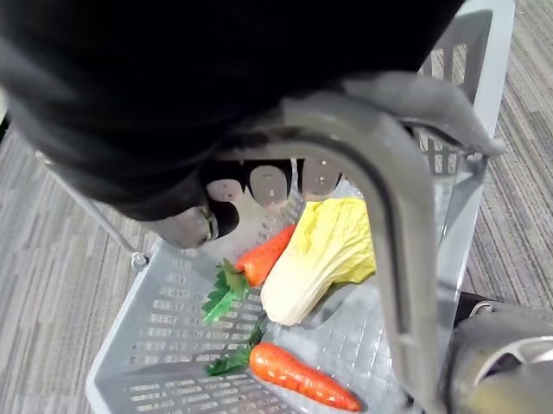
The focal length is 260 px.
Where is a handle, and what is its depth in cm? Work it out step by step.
Position in the image: (427, 103)
Edge pixels: (419, 126), (440, 80)
Span in pixels = sqrt((440 - 419)^2 + (126 - 80)^2) = 51 px
Actual span ≈ 1.1 cm
Distance = focal length * actual span / span in pixels = 260 * 1.1 / 51 = 5.6 cm
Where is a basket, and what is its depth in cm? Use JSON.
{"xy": [358, 353], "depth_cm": 28.7}
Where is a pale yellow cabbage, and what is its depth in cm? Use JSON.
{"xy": [344, 254], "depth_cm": 29.9}
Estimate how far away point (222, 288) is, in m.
0.291
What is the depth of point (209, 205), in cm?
9.3
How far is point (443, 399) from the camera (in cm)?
13.4
